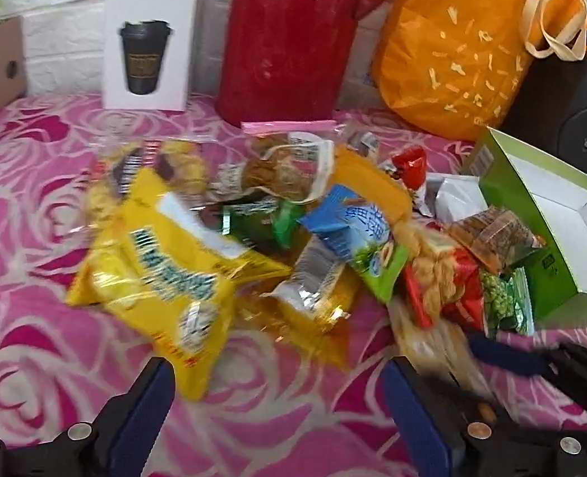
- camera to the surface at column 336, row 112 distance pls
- 16 inches
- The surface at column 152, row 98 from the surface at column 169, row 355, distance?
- 11 inches
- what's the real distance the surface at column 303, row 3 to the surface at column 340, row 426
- 13 inches
